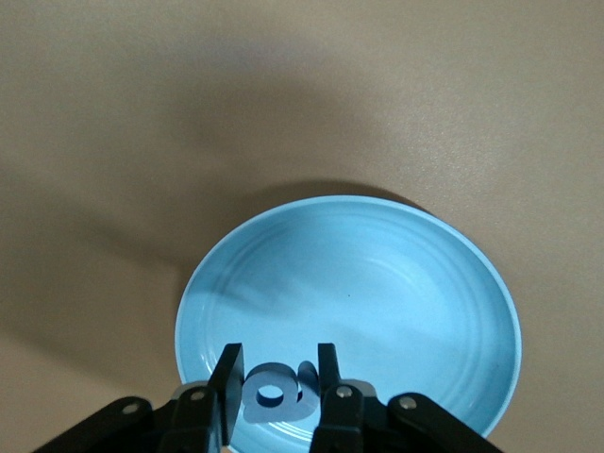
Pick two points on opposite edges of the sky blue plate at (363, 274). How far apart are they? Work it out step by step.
Actual size ≈ 17.8 cm
Edge pixels: (192, 274), (519, 332)
Size in the image = √((519 − 192)² + (332 − 274)²) = 332 px
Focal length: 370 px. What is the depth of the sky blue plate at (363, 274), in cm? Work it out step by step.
Depth = focal length × actual size / size in the image = 370 × 17.8 / 332 = 19.8 cm
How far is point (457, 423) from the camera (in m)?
0.10
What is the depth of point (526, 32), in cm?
17.7
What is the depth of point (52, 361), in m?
0.26
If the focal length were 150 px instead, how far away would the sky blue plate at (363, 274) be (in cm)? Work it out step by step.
Depth = focal length × actual size / size in the image = 150 × 17.8 / 332 = 8.0 cm
